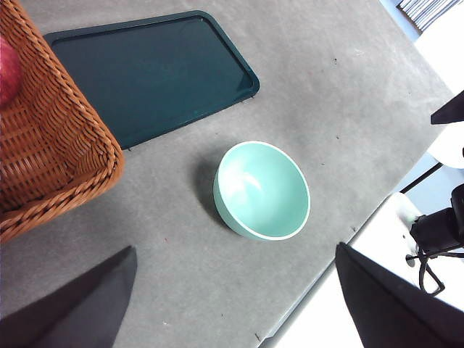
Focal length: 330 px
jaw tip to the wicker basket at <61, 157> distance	27.2 centimeters
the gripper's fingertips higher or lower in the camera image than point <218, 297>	Higher
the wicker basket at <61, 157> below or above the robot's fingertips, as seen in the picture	Above
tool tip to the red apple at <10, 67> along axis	18.9 centimeters
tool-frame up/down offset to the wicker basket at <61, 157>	Down 2.8 centimeters
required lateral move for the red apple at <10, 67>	Left
